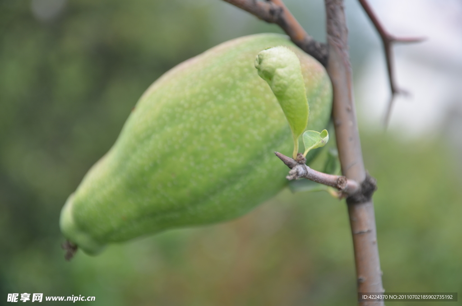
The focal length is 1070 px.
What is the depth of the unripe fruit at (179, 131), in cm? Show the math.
Edge pixels: (254, 35), (95, 254)
Real size ≈ 8.0 cm
Size in pixels = √((254 - 95)² + (254 - 35)²) = 271 px
Distance = focal length · real size / size in pixels = 1070 · 8.0 / 271 = 31.6 cm
